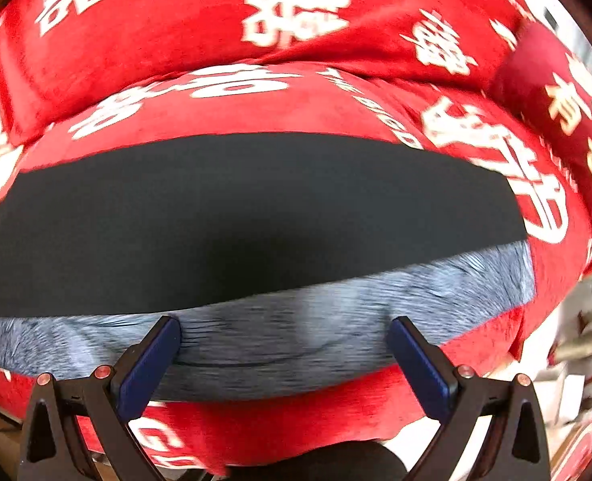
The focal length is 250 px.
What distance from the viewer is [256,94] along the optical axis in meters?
0.269

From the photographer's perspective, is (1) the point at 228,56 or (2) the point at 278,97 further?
(1) the point at 228,56

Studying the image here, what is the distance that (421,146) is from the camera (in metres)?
0.237

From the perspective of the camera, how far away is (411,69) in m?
0.366

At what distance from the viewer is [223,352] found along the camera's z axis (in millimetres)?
106

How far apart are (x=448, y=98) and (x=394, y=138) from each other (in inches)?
10.10

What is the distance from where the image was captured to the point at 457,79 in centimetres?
37.8

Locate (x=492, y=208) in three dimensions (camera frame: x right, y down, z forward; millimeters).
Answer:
(171, -29, 163)

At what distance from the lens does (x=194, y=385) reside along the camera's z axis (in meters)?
0.100

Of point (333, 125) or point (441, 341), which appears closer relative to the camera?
point (441, 341)

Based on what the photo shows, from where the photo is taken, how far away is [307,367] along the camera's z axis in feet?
0.364

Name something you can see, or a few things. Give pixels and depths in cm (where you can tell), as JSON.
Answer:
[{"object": "red cushion", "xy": [539, 66]}, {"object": "pants", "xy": [250, 207]}, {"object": "red sofa cover", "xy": [290, 94], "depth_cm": 27.1}]

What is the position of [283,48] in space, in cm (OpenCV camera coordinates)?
(-1.7, -34.4, 34.5)

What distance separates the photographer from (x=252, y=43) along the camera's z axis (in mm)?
325

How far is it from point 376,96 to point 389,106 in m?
0.030

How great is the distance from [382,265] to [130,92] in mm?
493

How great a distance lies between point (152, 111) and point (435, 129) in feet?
1.284

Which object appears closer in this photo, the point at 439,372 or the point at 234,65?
the point at 439,372
